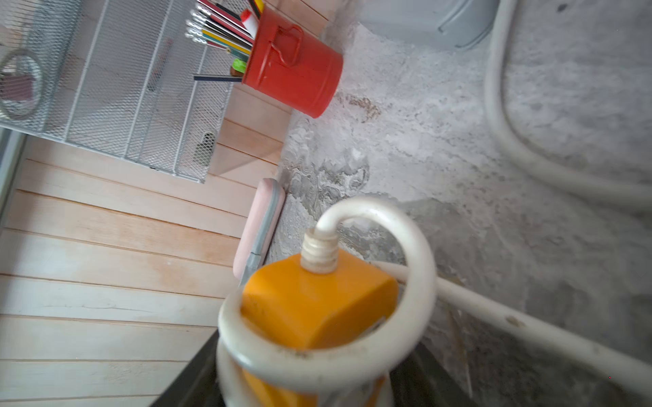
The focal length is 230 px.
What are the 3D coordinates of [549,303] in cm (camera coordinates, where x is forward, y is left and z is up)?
(8.2, -8.6, -3.5)

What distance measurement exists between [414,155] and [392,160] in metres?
0.02

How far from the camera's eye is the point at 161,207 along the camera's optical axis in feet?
1.55

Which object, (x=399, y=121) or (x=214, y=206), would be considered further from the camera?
(x=214, y=206)

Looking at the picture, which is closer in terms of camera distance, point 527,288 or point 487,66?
point 527,288

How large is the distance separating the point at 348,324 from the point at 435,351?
0.08 m

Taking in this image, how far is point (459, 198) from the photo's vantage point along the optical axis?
0.12 m

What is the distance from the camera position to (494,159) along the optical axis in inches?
4.30

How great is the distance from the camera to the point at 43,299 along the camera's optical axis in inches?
16.19

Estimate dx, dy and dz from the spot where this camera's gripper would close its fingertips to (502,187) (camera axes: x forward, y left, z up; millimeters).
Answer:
(9, -86, 56)

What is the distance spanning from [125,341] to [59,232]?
0.771ft

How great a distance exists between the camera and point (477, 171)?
11.5cm

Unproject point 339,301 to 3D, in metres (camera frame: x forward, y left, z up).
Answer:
(0.062, -0.007, -0.026)

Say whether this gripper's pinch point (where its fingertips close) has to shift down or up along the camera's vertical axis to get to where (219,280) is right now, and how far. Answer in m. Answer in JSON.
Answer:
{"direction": "down", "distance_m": 0.123}

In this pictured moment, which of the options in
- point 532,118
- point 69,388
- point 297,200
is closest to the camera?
point 532,118

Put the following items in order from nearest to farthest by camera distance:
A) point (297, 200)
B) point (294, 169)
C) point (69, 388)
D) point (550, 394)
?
point (550, 394) < point (297, 200) < point (294, 169) < point (69, 388)

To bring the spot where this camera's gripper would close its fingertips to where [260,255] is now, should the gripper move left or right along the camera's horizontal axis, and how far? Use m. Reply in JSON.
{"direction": "left", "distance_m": 0.091}

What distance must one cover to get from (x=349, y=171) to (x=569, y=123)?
15.2cm

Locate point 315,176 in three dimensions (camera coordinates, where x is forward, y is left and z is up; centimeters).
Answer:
(30.0, -0.3, 3.0)

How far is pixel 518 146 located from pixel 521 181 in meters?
0.01

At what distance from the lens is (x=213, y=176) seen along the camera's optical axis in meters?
0.51

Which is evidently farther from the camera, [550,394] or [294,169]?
[294,169]

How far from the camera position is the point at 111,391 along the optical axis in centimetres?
46.4

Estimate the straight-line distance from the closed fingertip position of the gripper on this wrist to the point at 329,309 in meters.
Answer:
0.04

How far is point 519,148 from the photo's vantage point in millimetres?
101

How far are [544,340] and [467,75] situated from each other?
0.13m

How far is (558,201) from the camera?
8.6cm
